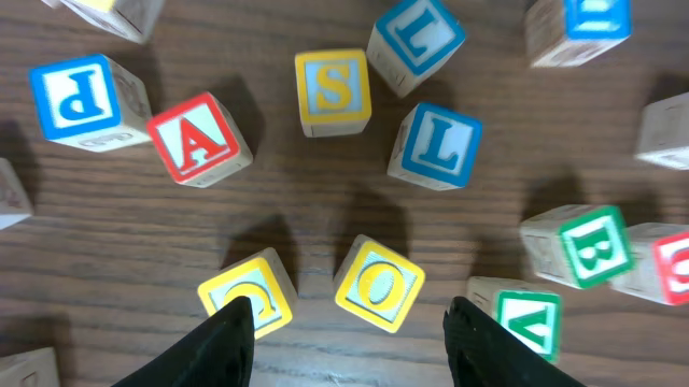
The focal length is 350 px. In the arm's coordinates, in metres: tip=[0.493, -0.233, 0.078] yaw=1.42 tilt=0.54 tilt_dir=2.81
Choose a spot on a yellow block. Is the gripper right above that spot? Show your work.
Yellow block: at (379, 278)
Spot straight below the gripper: (329, 278)
Gap right in the image ≈ 0.019 m
Gap up in the image ≈ 0.002 m
Image right, in the arm's axes = (cos(yaw), sin(yaw)) = (cos(1.42), sin(1.42)) = (0.150, 0.989)
Image up, in the arm's axes = (-sin(yaw), cos(yaw)) = (-0.989, 0.150)
Move = gap right * image right + gap up * image up = 0.019 * (0.150, 0.989) + 0.002 * (-0.989, 0.150) = (0.001, 0.019) m
Target = tip + move = (0.493, -0.233) + (0.001, 0.019) = (0.494, -0.214) m
Distance to move = sqrt(0.001^2 + 0.019^2) = 0.019 m
Lined up (within 0.02 m)? 0.019 < 0.02, so yes
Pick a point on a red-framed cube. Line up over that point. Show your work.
Red-framed cube: at (205, 152)
Spot straight below the gripper: (329, 278)
Gap right in the image ≈ -0.053 m
Gap up in the image ≈ 0.053 m
Image right, in the arm's axes = (cos(yaw), sin(yaw)) = (cos(1.42), sin(1.42)) = (0.150, 0.989)
Image up, in the arm's axes = (-sin(yaw), cos(yaw)) = (-0.989, 0.150)
Move = gap right * image right + gap up * image up = -0.053 * (0.150, 0.989) + 0.053 * (-0.989, 0.150) = (-0.060, -0.044) m
Target = tip + move = (0.493, -0.233) + (-0.060, -0.044) = (0.433, -0.277) m
Distance to move = sqrt((-0.060)^2 + (-0.044)^2) = 0.074 m
Lined up to begin with (within 0.02 m)? 0.074 >= 0.02, so no
